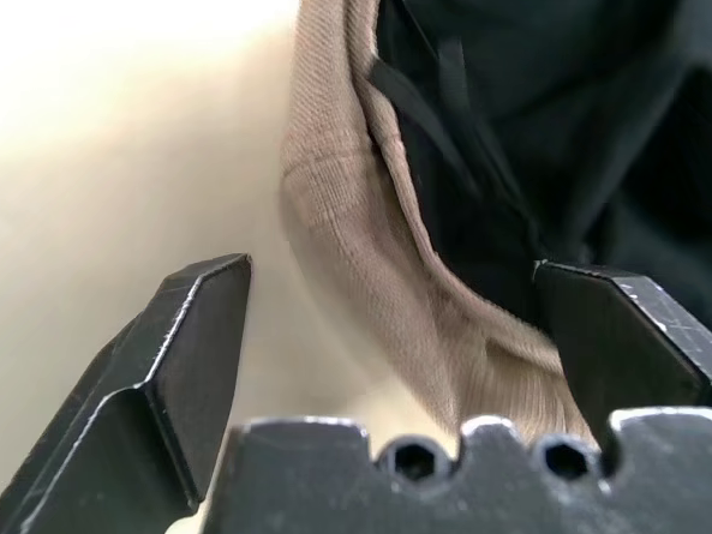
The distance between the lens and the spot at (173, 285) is 7.6 centimetres.
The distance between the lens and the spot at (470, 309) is 10.5 centimetres.
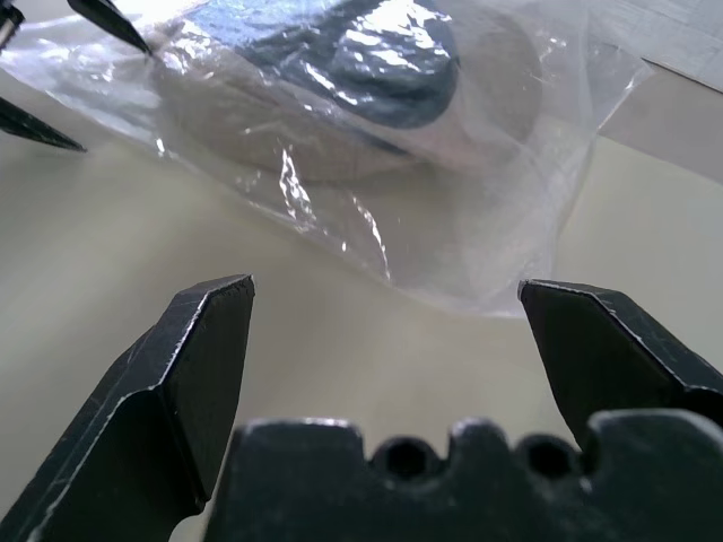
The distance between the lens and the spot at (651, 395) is 6.3 centimetres.
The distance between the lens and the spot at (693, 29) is 28.2 centimetres.
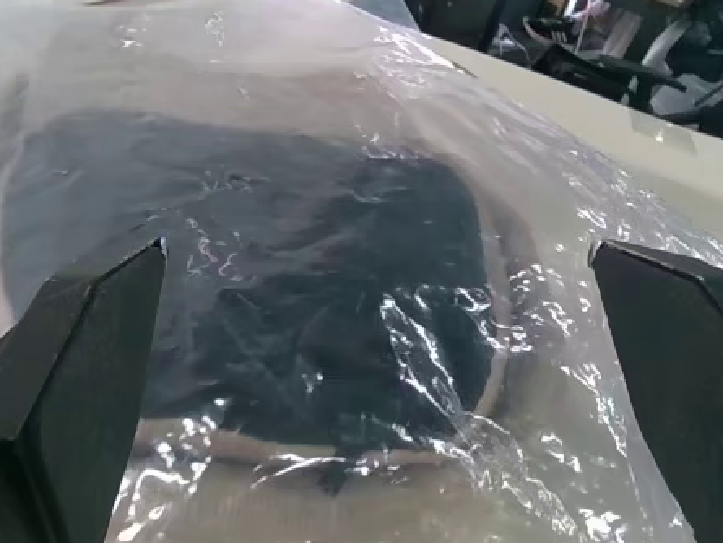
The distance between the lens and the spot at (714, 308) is 7.8 centimetres.
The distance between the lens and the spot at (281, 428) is 12.8 centimetres.
